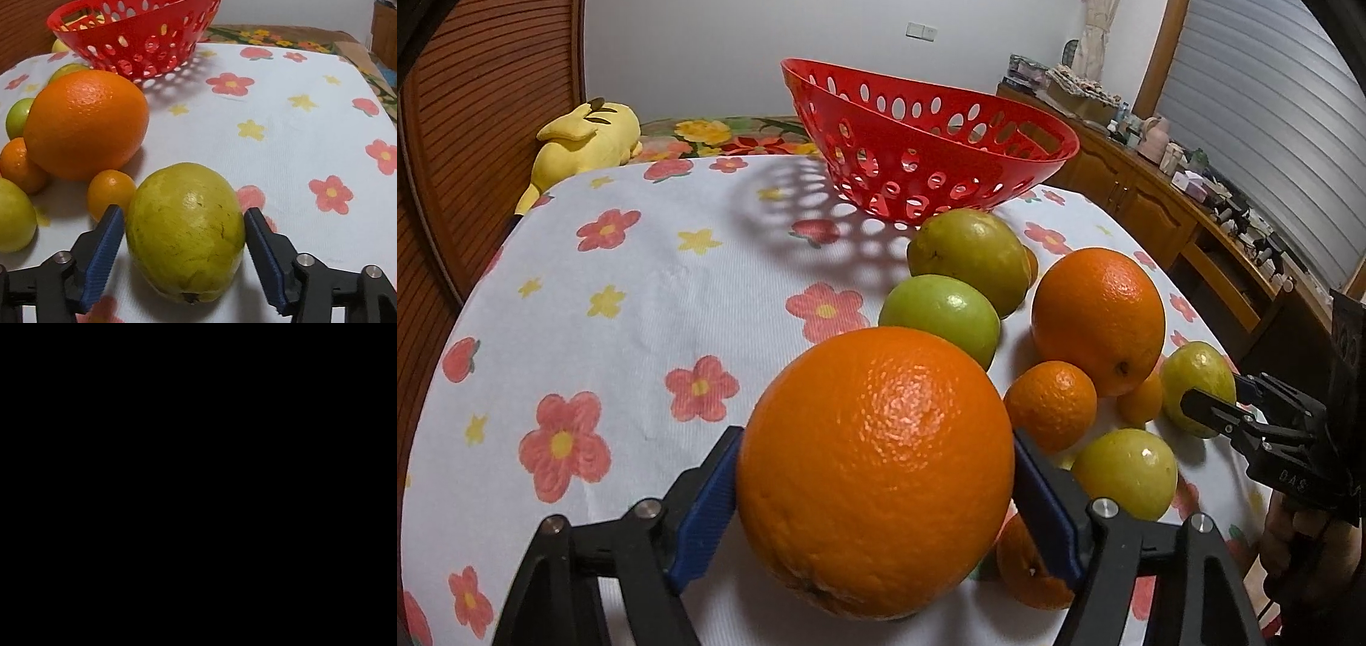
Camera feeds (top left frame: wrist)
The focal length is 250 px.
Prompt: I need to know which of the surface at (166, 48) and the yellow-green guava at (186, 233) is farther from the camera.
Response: The surface at (166, 48)

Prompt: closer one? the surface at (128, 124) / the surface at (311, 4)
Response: The surface at (128, 124)

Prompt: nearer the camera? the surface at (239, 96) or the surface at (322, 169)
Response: The surface at (322, 169)

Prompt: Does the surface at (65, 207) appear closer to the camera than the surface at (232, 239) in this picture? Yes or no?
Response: No

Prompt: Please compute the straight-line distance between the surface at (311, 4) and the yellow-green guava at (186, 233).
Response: 223.5 cm

